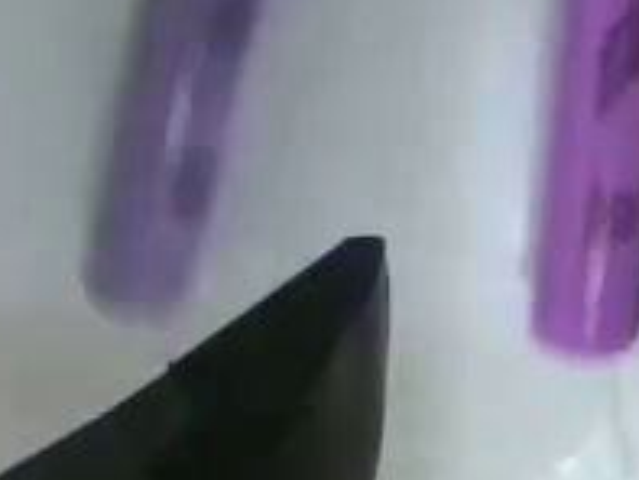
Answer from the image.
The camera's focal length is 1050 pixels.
<question>Give me the depth of point (27, 241).</question>
<answer>191 mm</answer>
<question>How far from the camera would you say point (199, 290) is?</question>
<answer>191 mm</answer>
<question>What distance separates point (287, 192) from the camera?</question>
<answer>181 mm</answer>
<question>Compared with point (134, 468), is point (202, 4) closer to the camera?</question>
<answer>No</answer>
<question>i need the depth for point (543, 475)</question>
<answer>198 mm</answer>
<question>Range to point (150, 348)?</question>
<answer>197 mm</answer>
